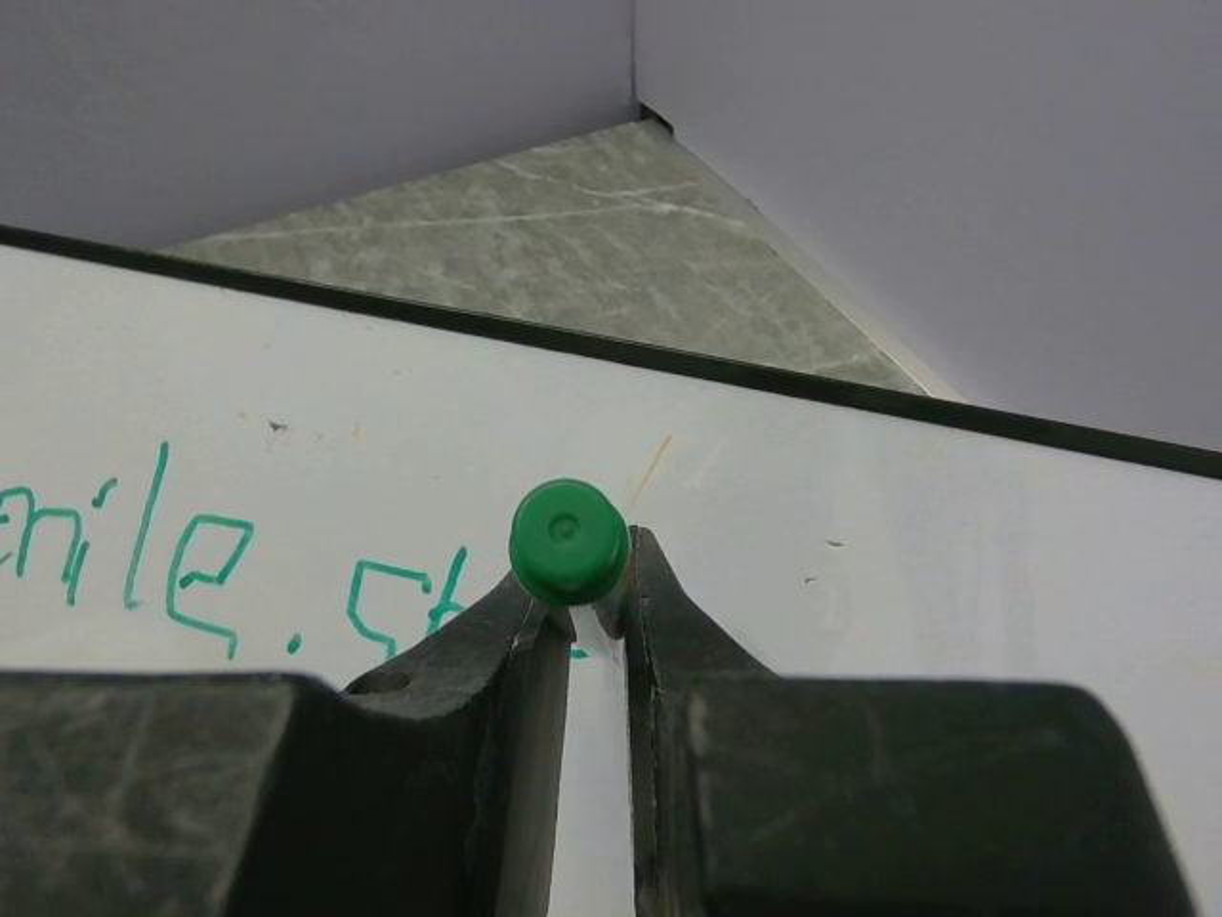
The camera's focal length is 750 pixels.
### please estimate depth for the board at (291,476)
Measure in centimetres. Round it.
It's 20 centimetres away.

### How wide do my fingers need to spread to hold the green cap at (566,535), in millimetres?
It measures about 15 millimetres.

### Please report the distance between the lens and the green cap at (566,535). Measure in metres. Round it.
The depth is 0.09 metres.

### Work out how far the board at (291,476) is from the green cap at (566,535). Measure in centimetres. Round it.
The distance is about 13 centimetres.

